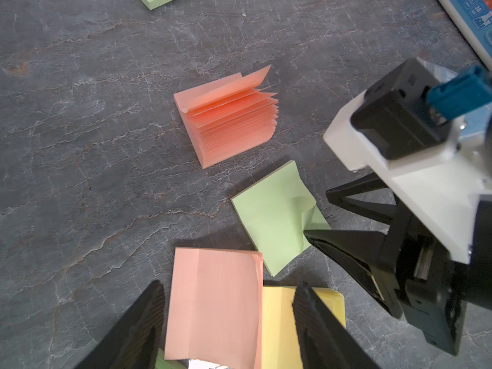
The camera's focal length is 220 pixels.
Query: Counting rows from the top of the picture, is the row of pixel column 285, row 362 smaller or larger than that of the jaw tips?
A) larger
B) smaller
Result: A) larger
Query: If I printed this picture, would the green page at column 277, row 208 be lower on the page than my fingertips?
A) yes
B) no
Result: B) no
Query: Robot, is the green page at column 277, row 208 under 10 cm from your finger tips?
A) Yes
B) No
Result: B) No
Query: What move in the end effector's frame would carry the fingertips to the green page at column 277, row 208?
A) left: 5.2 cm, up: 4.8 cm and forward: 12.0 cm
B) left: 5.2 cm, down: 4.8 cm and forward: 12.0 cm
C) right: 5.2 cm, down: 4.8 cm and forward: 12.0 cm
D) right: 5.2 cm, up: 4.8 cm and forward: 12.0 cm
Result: C) right: 5.2 cm, down: 4.8 cm and forward: 12.0 cm
